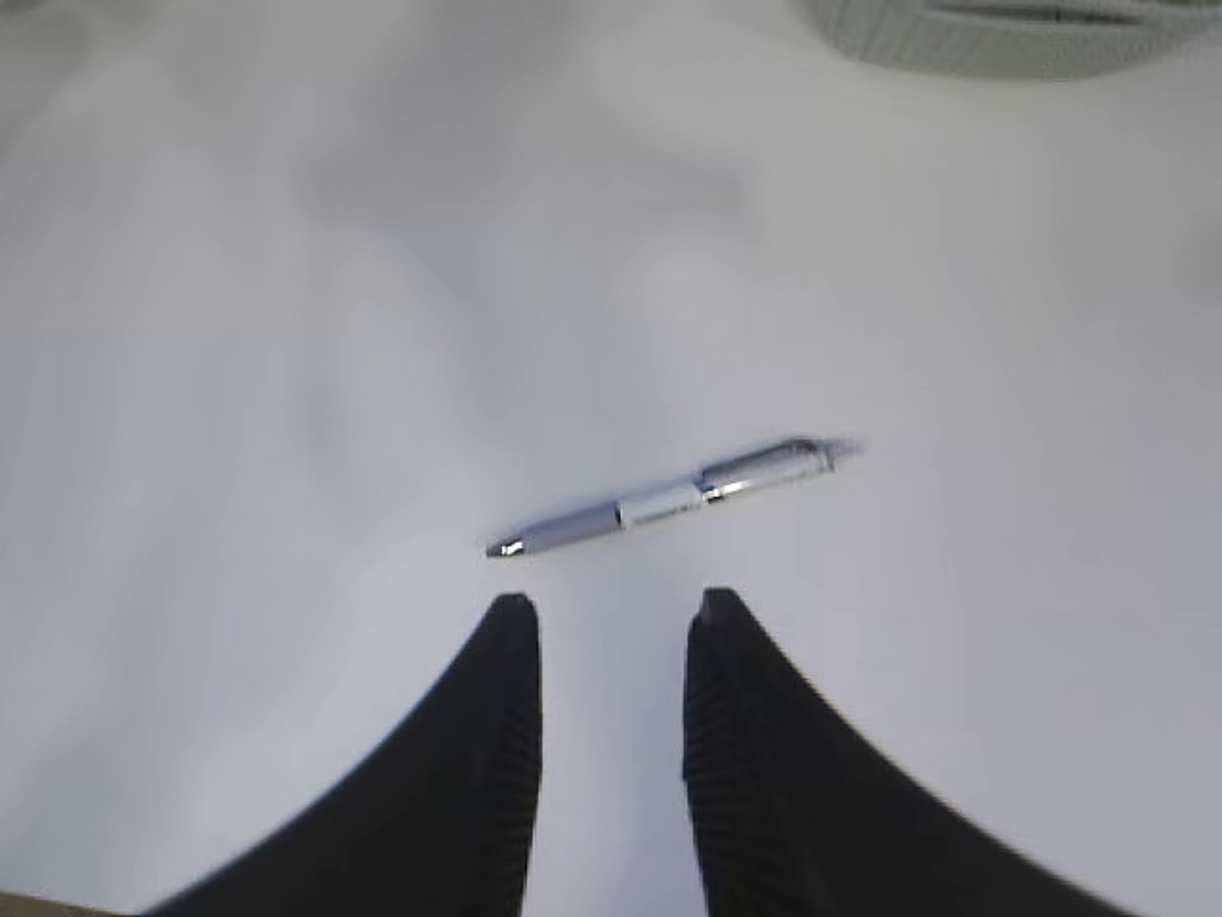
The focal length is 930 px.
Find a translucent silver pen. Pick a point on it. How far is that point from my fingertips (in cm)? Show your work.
Where the fingertips would meet: at (605, 617), depth ≈ 12.1 cm
Translucent silver pen: at (795, 459), depth ≈ 35.6 cm
Ahead = object depth - fingertip depth = 35.6 - 12.1 = 23.5 cm
Right of the fingertips ≈ 7.0 cm
Down from the fingertips ≈ -1.1 cm
Straight-line distance = sqrt(ahead^2 + right^2 + down^2) = sqrt(23.5^2 + 7.0^2 + (-1.1)^2) = 24.5 cm
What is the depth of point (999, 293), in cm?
35.8
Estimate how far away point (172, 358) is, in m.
0.389
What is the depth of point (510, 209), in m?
0.377
